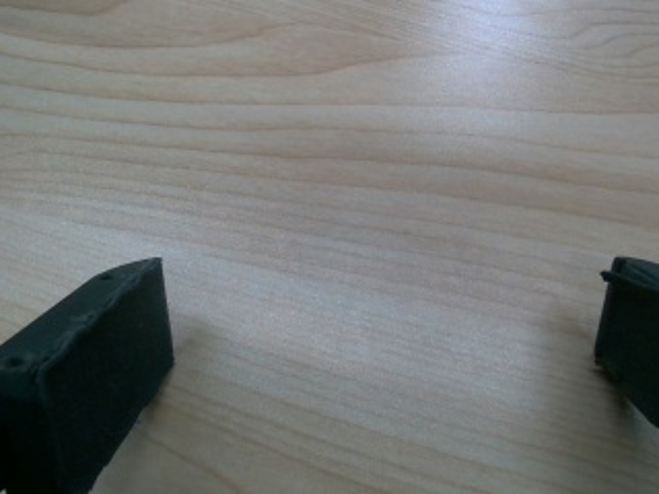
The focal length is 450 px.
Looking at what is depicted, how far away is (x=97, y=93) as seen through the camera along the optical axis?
13.7 centimetres

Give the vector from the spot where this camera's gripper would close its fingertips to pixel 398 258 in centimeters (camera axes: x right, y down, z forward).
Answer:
(0.4, -0.4, -0.4)

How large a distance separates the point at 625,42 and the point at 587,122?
40 millimetres

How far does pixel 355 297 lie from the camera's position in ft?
0.342

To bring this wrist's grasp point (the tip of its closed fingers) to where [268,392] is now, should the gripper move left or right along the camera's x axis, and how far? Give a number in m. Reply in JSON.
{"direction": "left", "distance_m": 0.026}

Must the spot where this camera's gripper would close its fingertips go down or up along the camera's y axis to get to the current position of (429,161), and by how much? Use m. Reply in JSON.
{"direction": "up", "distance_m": 0.030}

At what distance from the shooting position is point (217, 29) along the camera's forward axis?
14.8cm

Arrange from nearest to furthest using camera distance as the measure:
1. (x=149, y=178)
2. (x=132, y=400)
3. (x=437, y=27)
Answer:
(x=132, y=400) → (x=149, y=178) → (x=437, y=27)

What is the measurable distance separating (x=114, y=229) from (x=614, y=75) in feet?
0.498

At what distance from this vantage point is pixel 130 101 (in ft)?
0.441

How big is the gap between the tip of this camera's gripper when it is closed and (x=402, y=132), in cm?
4.2

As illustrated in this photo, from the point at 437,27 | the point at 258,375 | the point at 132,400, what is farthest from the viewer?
the point at 437,27

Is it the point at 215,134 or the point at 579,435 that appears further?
the point at 215,134

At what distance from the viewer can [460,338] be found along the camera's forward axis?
99 millimetres

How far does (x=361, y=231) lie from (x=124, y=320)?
59 millimetres

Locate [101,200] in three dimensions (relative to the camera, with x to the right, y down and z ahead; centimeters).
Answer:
(-5.9, -1.2, 11.9)

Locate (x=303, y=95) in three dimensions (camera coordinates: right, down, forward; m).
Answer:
(-0.008, -0.045, 0.134)

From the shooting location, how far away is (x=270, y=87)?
0.445 ft

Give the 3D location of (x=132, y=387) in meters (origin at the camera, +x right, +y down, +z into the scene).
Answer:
(-0.032, 0.023, 0.075)

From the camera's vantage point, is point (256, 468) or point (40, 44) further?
point (40, 44)

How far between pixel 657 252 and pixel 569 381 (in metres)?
0.043

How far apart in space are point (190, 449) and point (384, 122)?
0.096 metres

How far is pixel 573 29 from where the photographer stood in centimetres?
14.4

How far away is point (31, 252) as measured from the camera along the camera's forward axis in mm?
112

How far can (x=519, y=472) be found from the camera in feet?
0.281

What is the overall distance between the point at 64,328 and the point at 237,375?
0.135 feet

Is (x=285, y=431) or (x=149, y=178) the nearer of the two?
(x=285, y=431)
